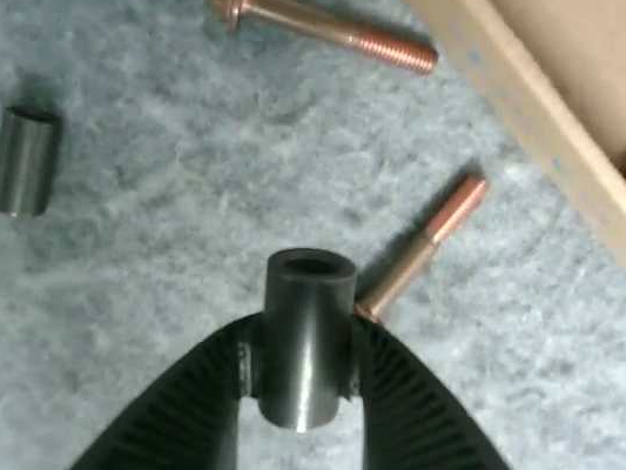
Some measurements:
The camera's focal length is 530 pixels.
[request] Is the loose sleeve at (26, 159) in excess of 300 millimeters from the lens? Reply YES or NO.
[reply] NO
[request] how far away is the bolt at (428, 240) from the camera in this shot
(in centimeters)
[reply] Roughly 19.1 centimeters
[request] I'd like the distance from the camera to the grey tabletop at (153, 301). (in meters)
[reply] Roughly 0.208 meters
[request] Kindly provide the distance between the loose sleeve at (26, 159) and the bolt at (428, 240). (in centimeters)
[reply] Roughly 14.0 centimeters
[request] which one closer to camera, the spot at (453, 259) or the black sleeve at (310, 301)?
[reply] The black sleeve at (310, 301)
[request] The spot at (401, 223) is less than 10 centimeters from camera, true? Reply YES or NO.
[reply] NO
